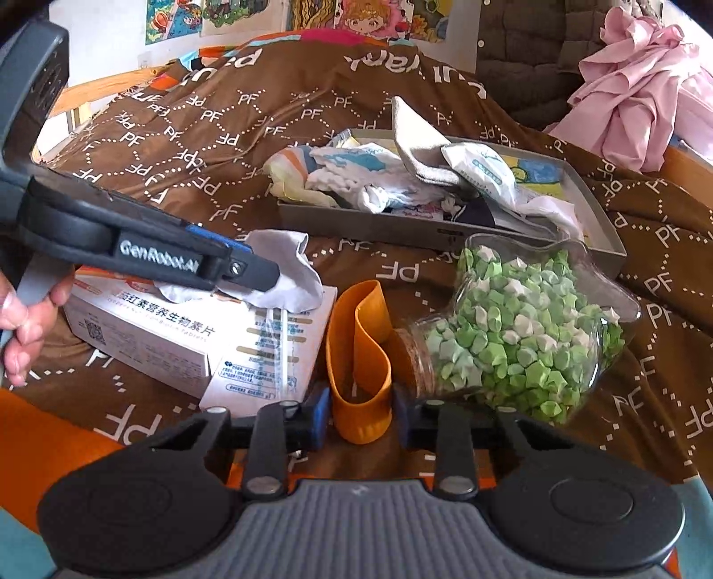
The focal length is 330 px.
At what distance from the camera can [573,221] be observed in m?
0.25

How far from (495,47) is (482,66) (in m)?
0.07

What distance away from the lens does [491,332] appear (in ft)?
0.60

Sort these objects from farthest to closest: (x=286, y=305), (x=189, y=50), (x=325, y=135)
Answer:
(x=189, y=50)
(x=325, y=135)
(x=286, y=305)

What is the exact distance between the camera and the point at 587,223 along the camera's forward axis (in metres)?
0.32

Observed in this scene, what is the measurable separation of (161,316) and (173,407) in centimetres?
5.3

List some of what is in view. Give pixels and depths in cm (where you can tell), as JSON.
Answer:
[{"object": "orange rubbery band", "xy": [357, 339]}, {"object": "white paper medicine box", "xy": [178, 325], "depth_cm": 16.2}]

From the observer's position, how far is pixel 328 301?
215mm

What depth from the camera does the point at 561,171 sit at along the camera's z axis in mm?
402

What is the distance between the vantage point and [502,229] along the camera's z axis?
0.27 m

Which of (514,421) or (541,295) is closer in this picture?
(514,421)

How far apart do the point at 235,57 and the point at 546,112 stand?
0.69m

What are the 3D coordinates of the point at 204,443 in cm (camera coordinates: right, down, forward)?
(-3.7, 3.1, 6.7)

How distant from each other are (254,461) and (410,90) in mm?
631

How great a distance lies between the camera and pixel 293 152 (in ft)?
1.05

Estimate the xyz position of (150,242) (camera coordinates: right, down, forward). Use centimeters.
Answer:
(-7.2, -2.3, 9.6)

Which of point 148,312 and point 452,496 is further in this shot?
point 148,312

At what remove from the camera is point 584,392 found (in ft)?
0.50
